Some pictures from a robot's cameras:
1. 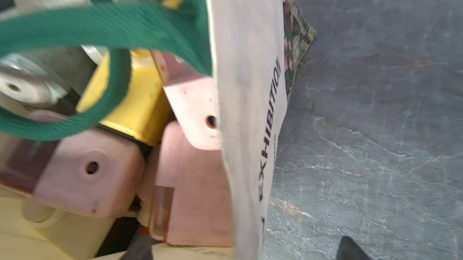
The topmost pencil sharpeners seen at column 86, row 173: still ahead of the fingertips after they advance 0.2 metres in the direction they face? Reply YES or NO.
NO

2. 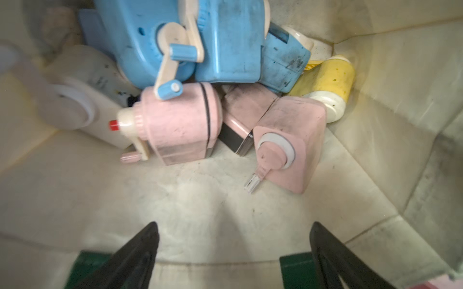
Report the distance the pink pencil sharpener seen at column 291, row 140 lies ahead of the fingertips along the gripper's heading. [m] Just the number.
0.063

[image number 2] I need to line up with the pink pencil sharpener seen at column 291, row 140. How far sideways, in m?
right by 0.050

